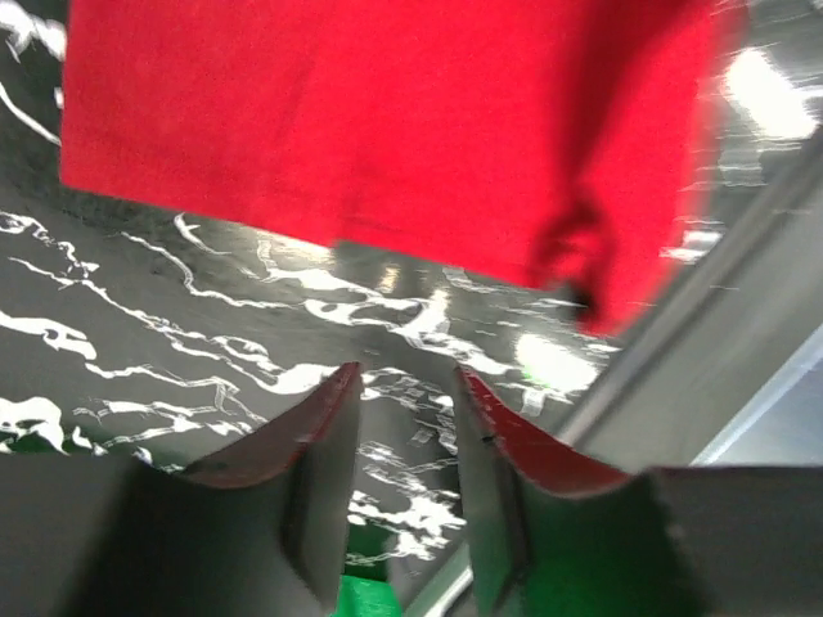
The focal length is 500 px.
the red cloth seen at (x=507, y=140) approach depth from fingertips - 0.144 m
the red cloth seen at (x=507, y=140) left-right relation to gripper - Right
